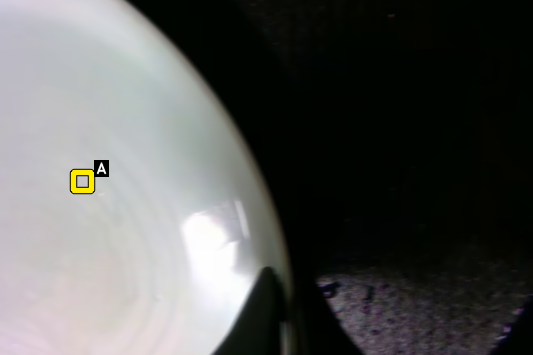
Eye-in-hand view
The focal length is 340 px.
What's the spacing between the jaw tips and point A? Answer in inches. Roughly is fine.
3

